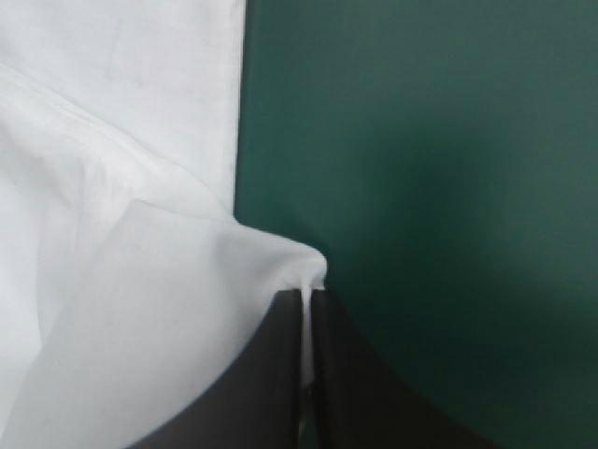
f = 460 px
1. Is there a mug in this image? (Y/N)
N
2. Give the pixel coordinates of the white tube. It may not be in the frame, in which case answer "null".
null
